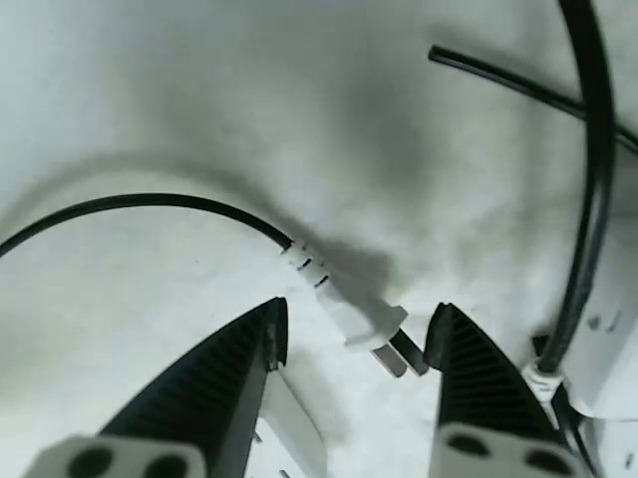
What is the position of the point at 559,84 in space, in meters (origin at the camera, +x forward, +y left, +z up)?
(0.117, -0.064, 0.038)

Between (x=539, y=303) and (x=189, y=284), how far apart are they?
117 millimetres

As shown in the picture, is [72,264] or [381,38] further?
[72,264]

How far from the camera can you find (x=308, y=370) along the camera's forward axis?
0.561 feet

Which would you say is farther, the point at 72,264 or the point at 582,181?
the point at 72,264

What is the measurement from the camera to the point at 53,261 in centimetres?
15.3

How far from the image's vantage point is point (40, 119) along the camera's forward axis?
0.131 metres

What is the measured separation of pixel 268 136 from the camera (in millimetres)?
128

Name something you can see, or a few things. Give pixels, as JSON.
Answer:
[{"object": "white two-prong plug", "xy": [349, 317]}]

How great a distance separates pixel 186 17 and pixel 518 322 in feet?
0.451

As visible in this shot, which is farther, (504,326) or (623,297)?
(504,326)

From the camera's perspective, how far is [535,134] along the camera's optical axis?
0.124 meters

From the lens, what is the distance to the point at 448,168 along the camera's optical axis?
13.1cm

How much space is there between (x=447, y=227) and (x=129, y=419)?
101 mm

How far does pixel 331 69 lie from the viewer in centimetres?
11.7

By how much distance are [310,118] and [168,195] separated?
0.050 metres

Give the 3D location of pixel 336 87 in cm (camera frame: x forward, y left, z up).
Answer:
(11.9, -0.6, 3.8)

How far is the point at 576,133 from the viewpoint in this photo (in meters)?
0.123
